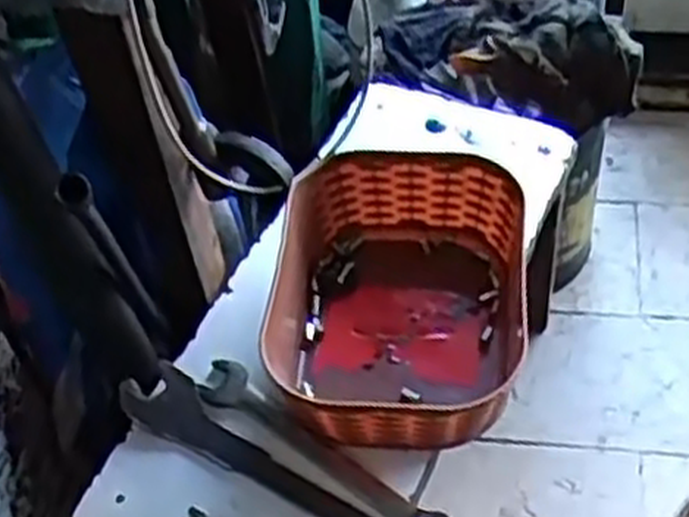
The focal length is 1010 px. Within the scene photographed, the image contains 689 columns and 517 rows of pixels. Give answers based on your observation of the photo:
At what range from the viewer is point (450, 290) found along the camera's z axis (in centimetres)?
71.6

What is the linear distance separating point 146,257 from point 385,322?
16.7cm

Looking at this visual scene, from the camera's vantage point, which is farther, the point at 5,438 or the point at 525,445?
the point at 525,445

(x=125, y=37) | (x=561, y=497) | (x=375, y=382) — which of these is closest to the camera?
(x=125, y=37)

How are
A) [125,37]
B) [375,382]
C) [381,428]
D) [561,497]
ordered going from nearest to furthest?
1. [125,37]
2. [381,428]
3. [375,382]
4. [561,497]

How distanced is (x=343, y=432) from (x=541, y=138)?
1.036 feet

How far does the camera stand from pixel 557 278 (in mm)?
992

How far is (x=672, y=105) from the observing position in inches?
45.27

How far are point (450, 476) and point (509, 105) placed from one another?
1.071 ft

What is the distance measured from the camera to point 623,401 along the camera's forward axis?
0.922m

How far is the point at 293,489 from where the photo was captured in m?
0.628

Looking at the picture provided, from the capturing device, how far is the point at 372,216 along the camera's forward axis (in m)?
0.751

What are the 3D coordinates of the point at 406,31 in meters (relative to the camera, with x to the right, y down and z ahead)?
(0.056, -0.204, 0.909)

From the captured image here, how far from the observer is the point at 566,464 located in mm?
881

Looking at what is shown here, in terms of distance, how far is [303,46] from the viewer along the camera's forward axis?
0.940 meters

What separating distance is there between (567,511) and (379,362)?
28.3cm

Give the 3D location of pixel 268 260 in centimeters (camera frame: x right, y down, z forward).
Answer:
(-5.6, 0.2, 75.0)

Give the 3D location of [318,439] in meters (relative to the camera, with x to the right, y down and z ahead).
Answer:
(-0.017, 0.117, 0.644)

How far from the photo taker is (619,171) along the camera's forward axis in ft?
3.604

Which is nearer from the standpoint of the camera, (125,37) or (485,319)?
(125,37)

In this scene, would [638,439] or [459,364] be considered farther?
[638,439]

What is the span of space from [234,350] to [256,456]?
0.275ft

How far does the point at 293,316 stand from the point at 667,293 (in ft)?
1.517
